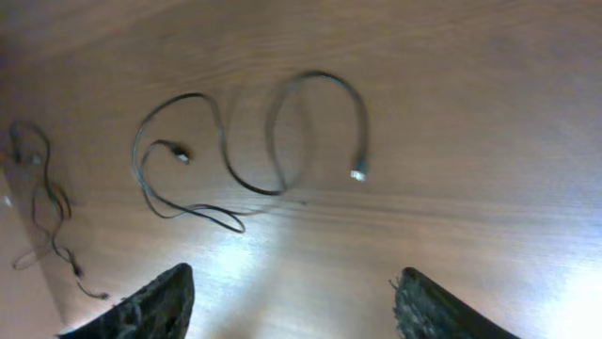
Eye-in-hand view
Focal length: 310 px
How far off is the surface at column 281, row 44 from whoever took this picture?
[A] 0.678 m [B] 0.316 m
B

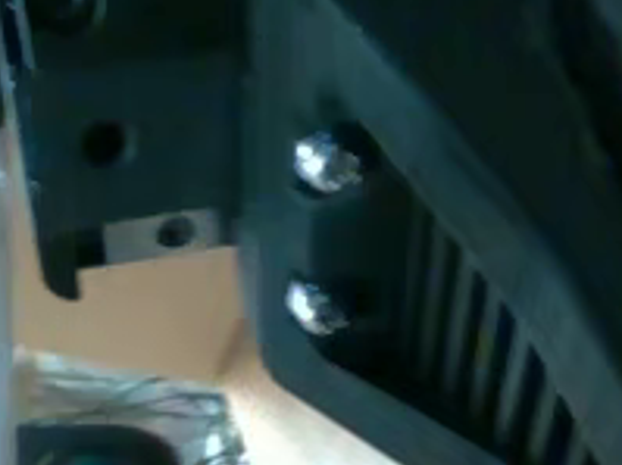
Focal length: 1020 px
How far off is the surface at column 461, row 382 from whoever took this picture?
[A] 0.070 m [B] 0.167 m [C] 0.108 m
C

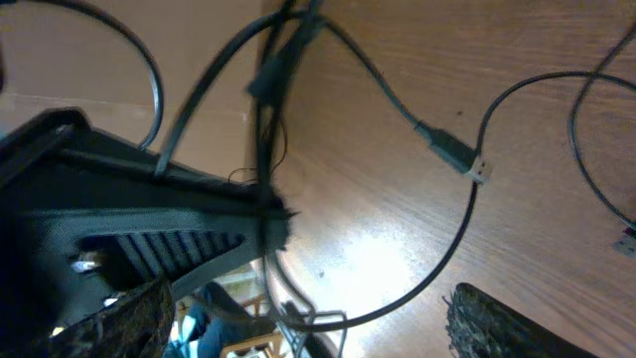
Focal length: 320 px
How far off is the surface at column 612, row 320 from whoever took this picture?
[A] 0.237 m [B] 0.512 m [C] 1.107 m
A

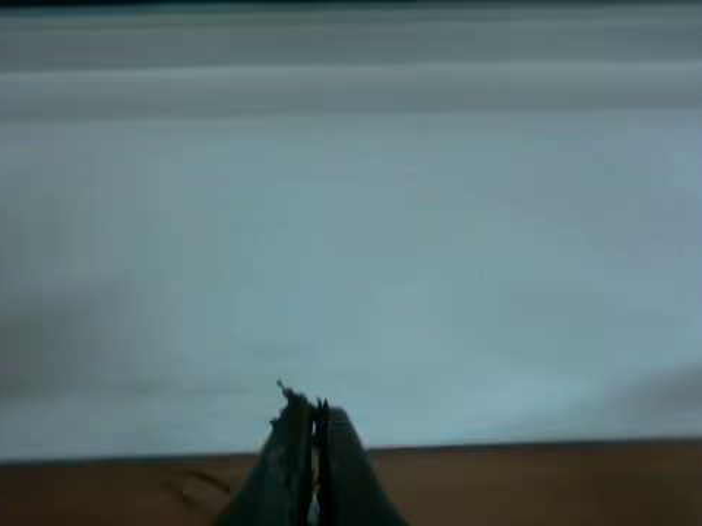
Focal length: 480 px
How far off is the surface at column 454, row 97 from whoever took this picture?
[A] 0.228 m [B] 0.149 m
A

